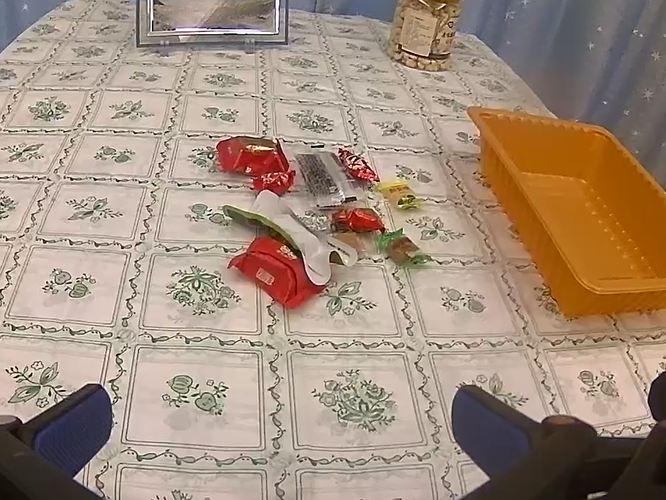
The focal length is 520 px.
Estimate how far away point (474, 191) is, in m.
0.521
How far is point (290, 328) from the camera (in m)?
0.365
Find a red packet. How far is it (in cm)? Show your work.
Position in the image: (267, 260)
Edge pixels: (247, 248), (312, 295)
Size in pixels = √((312 - 247)² + (295 - 248)²) = 80 px
Real size ≈ 5.8 cm
Depth = focal length × real size / size in pixels = 520 × 5.8 / 80 = 37.7 cm
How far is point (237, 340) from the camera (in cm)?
35.2
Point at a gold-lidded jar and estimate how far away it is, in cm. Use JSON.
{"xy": [429, 5], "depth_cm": 68.2}
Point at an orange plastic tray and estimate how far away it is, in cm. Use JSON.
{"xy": [611, 245], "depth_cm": 48.5}
